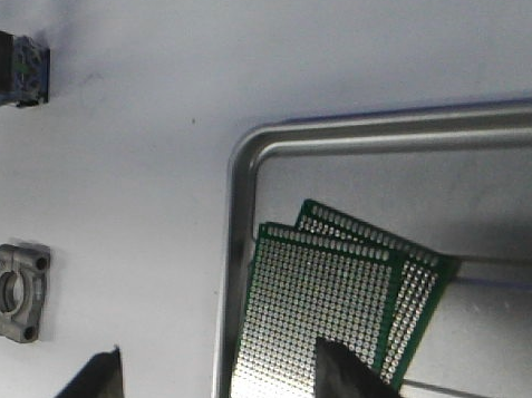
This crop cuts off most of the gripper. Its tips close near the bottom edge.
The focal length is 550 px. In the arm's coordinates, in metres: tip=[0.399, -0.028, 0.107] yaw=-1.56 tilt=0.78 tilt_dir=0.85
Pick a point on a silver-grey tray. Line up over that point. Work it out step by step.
Silver-grey tray: pixel (467, 183)
Going straight down, the gripper lands at: (386, 354)
Offset right in the image ≈ 0.031 m
Offset up in the image ≈ 0.057 m
Image right, in the arm's axes = (cos(yaw), sin(yaw)) = (cos(-1.56), sin(-1.56)) = (0.011, -1.000)
Image up, in the arm's axes = (-sin(yaw), cos(yaw)) = (1.000, 0.011)
Move = offset right * image right + offset up * image up = 0.031 * (0.011, -1.000) + 0.057 * (1.000, 0.011) = (0.057, -0.030) m
New position = tip + move = (0.399, -0.028) + (0.057, -0.030) = (0.456, -0.058) m
Distance to move = sqrt(0.057^2 + (-0.030)^2) = 0.064 m
Lined up before the move (within 0.02 m)? 0.064 >= 0.02, so no
